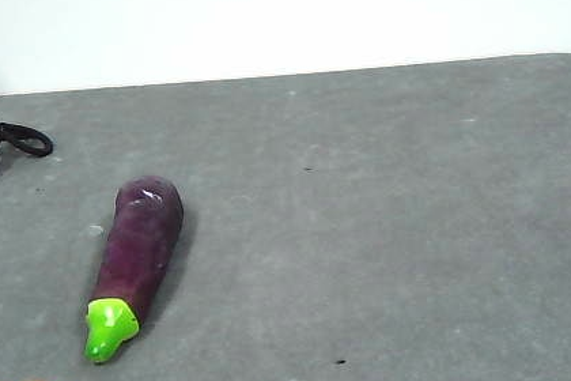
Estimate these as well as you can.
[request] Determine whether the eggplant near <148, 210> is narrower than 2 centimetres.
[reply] no
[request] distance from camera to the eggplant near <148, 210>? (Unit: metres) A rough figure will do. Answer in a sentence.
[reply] The distance between the lens and the eggplant near <148, 210> is 0.38 metres.
